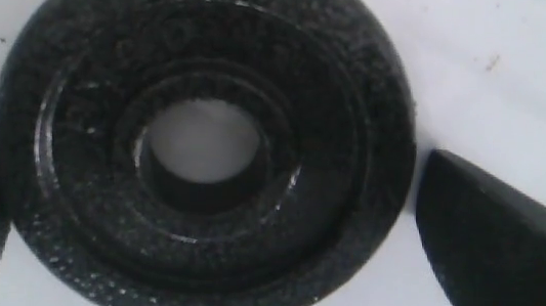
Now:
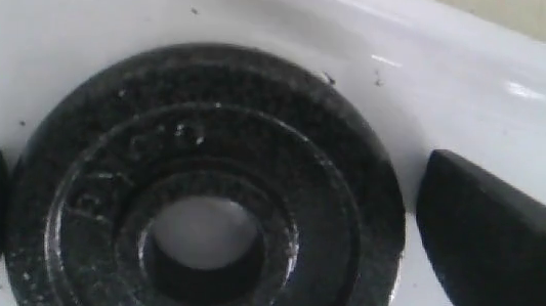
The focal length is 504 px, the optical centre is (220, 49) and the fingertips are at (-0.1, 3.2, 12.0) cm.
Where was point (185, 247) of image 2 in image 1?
[185, 161]
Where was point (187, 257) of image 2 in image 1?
[188, 171]
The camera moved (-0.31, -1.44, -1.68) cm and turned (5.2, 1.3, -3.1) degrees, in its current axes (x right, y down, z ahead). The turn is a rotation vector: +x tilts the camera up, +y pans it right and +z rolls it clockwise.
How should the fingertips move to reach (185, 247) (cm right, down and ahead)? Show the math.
In image 1: (185, 161)
Lens distortion: small
With the camera's turn undone = (185, 161) rotated by (-5.2, -1.3, 3.1) degrees = (165, 208)
Disparity in y = 208 - 247 = -39 px
Pixels from centre = 208 - 49 = 159 px
Depth = (focal length * move down - pixels from centre * move ahead) / disparity = (504 * (-1.44) - 159 * (-1.68)) / (-39) = (-725.76 - (-267.12)) / (-39) = -458.64 / (-39) = 11.8 cm
Right of the camera = (x - centre x) * depth / focal length = (185 - 220) * 11.8 / 504 = -0.8 cm
Down from the camera = (y - centre y) * depth / focal length = (247 - 49) * 11.8 / 504 = 4.6 cm
Offset = (right, down, depth) - fingertips = (-0.8, 4.6, 11.8) - (-0.1, 3.2, 12.0) = (-0.7, 1.4, -0.2) cm
Would closing now pinch that exact spot? maybe
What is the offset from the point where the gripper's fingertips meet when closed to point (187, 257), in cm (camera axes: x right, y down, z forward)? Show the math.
In image 1: (188, 171)
Lens distortion: small
With the camera's turn undone = (188, 171) rotated by (-5.2, -1.3, 3.1) degrees = (167, 219)
Disparity in y = 219 - 257 = -38 px
Pixels from centre = 219 - 49 = 170 px
Depth = (focal length * move down - pixels from centre * move ahead) / disparity = (504 * (-1.44) - 170 * (-1.68)) / (-38) = (-725.76 - (-285.6)) / (-38) = -440.16 / (-38) = 11.6 cm
Right of the camera = (x - centre x) * depth / focal length = (187 - 220) * 11.6 / 504 = -0.8 cm
Down from the camera = (y - centre y) * depth / focal length = (257 - 49) * 11.6 / 504 = 4.8 cm
Offset = (right, down, depth) - fingertips = (-0.8, 4.8, 11.6) - (-0.1, 3.2, 12.0) = (-0.7, 1.6, -0.4) cm
Would closing now pinch that exact spot? maybe
